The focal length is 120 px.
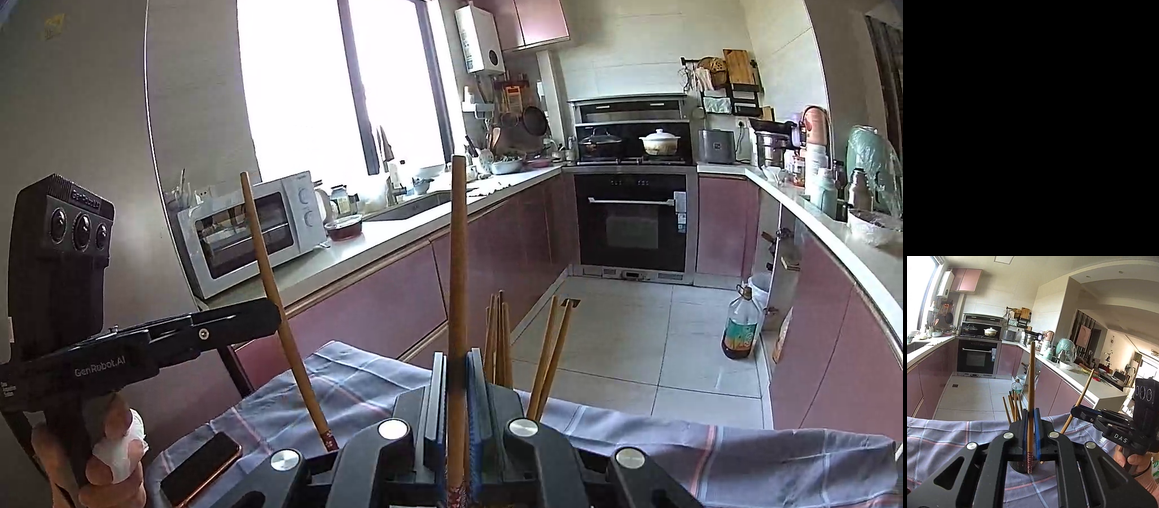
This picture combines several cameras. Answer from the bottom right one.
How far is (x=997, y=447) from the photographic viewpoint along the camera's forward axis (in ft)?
0.220

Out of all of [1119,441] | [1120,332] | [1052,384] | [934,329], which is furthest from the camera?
[1120,332]

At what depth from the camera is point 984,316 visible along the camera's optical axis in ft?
6.987

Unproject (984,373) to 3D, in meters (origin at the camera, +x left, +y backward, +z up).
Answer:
(0.990, -2.287, 0.179)

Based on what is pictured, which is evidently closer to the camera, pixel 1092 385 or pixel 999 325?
pixel 1092 385

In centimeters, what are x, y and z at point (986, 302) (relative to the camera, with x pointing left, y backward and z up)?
(100.5, -206.1, 175.7)

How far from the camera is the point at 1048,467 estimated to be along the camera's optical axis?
1.033 ft

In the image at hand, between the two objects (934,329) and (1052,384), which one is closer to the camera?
(1052,384)

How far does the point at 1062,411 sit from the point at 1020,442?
1.021 meters

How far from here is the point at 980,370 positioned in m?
2.232

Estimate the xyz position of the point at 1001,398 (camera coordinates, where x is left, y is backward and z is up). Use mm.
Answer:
(501, -1862, -260)

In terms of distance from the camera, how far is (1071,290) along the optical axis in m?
1.454

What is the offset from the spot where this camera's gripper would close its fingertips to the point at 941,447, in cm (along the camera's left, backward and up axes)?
(28.2, -11.9, -17.2)

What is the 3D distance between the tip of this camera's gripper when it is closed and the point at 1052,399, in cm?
109.1

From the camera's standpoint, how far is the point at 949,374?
171.9 cm

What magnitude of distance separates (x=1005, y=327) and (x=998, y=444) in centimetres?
278.3

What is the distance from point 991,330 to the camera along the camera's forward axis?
2.093 m

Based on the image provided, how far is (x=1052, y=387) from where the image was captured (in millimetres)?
1211

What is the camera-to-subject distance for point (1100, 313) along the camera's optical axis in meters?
2.733

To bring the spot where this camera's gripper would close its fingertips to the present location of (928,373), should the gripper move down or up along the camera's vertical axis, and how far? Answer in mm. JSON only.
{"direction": "up", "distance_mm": 115}

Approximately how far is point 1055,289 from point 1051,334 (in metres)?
0.985

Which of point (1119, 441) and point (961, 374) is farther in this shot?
point (961, 374)

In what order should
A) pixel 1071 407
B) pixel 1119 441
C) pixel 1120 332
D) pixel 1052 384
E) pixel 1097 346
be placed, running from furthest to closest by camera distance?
pixel 1097 346
pixel 1120 332
pixel 1052 384
pixel 1071 407
pixel 1119 441

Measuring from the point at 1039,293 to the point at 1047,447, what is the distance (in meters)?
2.985

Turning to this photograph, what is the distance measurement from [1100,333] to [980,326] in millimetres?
4077

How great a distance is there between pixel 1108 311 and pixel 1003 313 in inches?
104.48

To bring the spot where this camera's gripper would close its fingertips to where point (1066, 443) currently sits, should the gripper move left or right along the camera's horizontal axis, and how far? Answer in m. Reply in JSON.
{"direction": "right", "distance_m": 0.026}
